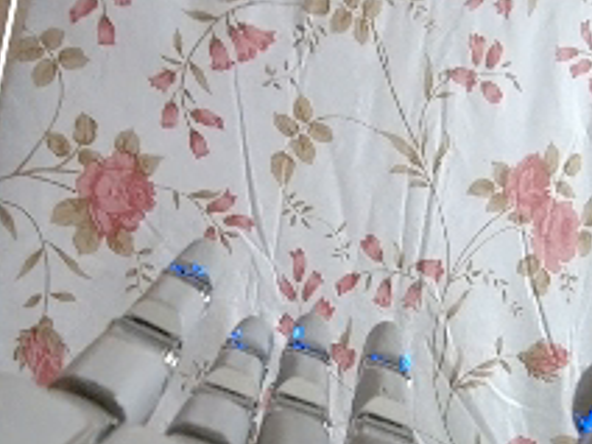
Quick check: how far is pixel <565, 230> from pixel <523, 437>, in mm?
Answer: Approximately 184 mm
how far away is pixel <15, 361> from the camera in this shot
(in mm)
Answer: Approximately 466 mm
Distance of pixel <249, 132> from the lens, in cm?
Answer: Approximately 53.5 cm
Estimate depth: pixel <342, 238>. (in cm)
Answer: Approximately 53.7 cm
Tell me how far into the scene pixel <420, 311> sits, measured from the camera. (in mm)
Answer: Approximately 542 mm
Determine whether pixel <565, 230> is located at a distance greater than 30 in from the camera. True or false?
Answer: False
